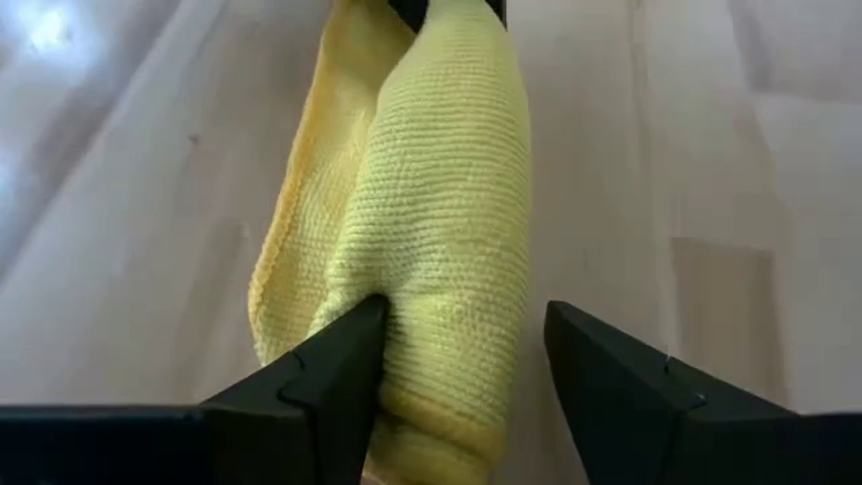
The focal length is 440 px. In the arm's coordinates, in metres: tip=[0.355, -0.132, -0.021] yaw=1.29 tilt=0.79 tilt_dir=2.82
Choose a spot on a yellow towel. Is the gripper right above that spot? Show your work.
Yellow towel: at (399, 224)
Going straight down, the gripper lands at: (475, 322)
Error right in the image ≈ -0.019 m
Error up in the image ≈ 0.022 m
Image right, in the arm's axes = (cos(yaw), sin(yaw)) = (cos(1.29), sin(1.29)) = (0.277, 0.961)
Image up, in the arm's axes = (-sin(yaw), cos(yaw)) = (-0.961, 0.277)
Move = error right * image right + error up * image up = -0.019 * (0.277, 0.961) + 0.022 * (-0.961, 0.277) = (-0.026, -0.012) m
New position = tip + move = (0.355, -0.132) + (-0.026, -0.012) = (0.329, -0.144) m
Length of the move = sqrt((-0.026)^2 + (-0.012)^2) = 0.029 m
Lined up (within 0.02 m)? 0.029 >= 0.02, so no
